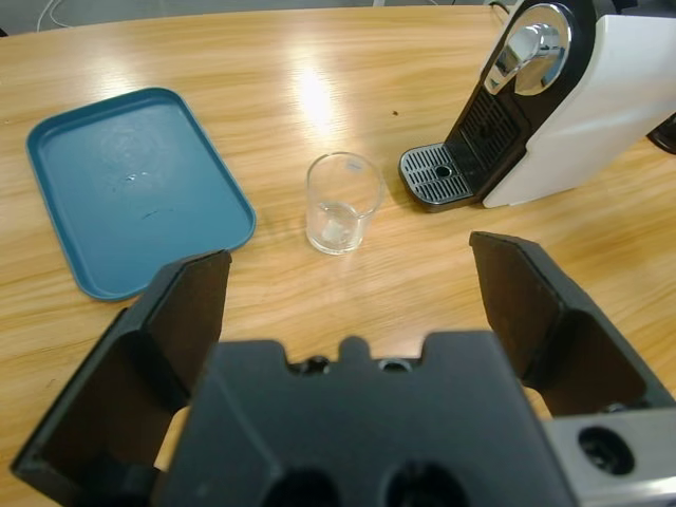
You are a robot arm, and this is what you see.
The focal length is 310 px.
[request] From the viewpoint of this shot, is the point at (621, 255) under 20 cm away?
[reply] No
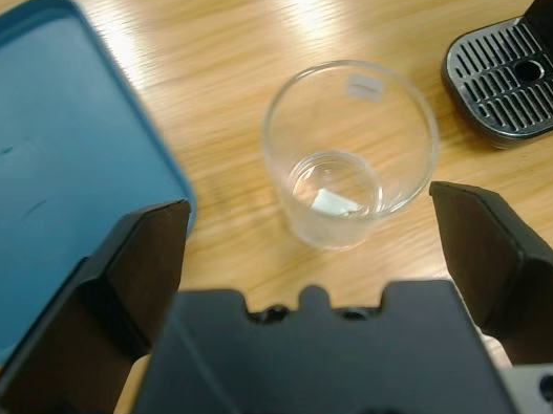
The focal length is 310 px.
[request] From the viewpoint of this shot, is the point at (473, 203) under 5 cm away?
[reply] No
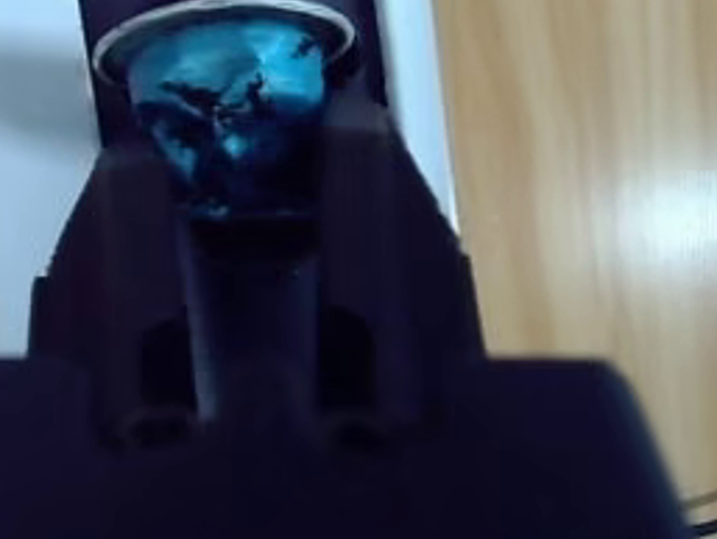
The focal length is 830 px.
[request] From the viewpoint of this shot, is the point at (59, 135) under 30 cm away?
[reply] Yes
